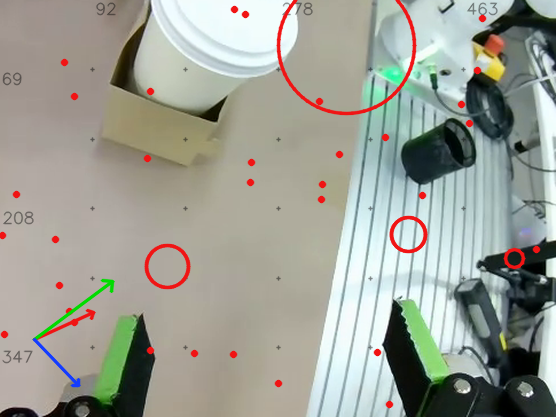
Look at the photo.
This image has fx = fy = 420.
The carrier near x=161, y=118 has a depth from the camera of 29.0 cm.
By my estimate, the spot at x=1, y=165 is 29.7 cm from the camera.
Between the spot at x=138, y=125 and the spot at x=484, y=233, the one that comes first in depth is the spot at x=138, y=125.
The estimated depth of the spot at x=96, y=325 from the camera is 30.3 cm.
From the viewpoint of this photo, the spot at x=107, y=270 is 31.8 cm away.
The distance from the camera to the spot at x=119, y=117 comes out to 30.0 cm.
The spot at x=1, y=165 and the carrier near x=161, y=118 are 15.1 cm apart.
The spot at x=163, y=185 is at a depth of 35.7 cm.
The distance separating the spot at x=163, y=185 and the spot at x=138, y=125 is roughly 6.8 cm.
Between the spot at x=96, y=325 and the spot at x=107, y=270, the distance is 4.6 cm.
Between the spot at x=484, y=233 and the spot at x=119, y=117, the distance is 70.6 cm.
